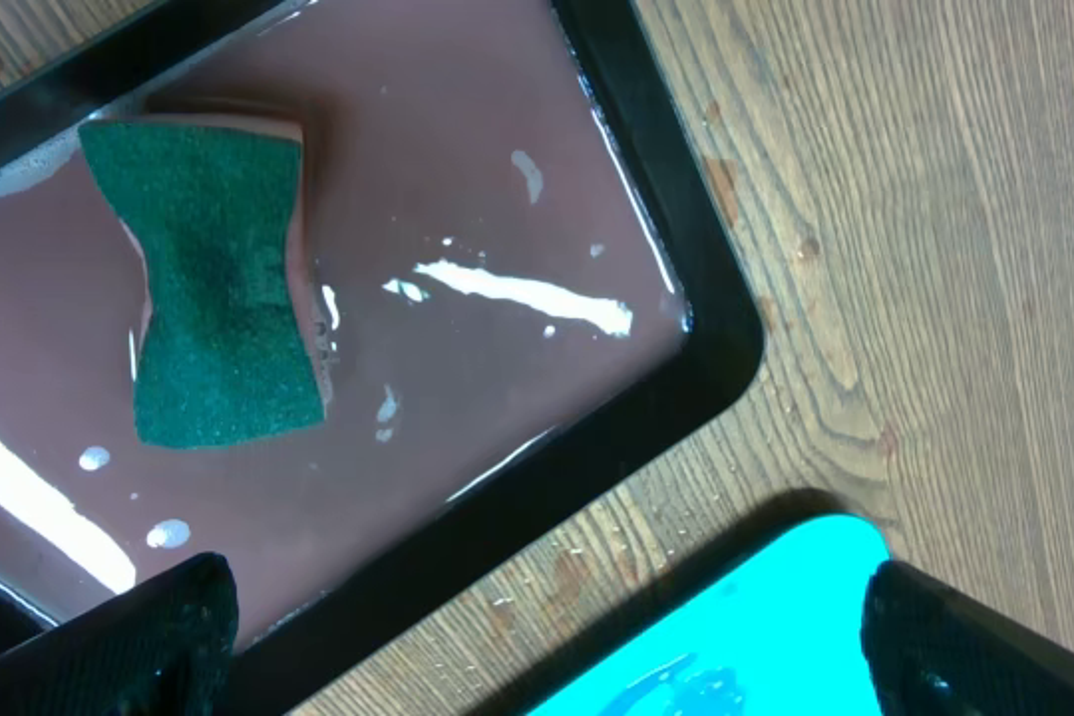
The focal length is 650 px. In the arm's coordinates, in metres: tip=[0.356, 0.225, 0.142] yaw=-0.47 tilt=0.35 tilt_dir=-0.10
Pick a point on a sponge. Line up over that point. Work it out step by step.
Sponge: pixel (199, 181)
Where the gripper would land: (413, 329)
Offset right in the picture ≈ -0.056 m
Offset up in the picture ≈ 0.052 m
Picture right, in the arm's axes = (cos(yaw), sin(yaw)) = (cos(-0.47), sin(-0.47)) = (0.892, -0.453)
Picture up, in the arm's axes = (-sin(yaw), cos(yaw)) = (0.453, 0.892)
Move = offset right × picture right + offset up × picture up = -0.056 × (0.892, -0.453) + 0.052 × (0.453, 0.892) = (-0.026, 0.072) m
New position = tip + move = (0.356, 0.225) + (-0.026, 0.072) = (0.330, 0.297) m
Distance to move = √((-0.026)² + 0.072²) = 0.077 m
Lined up before the move (within 0.02 m)? 0.077 ≥ 0.02, so no
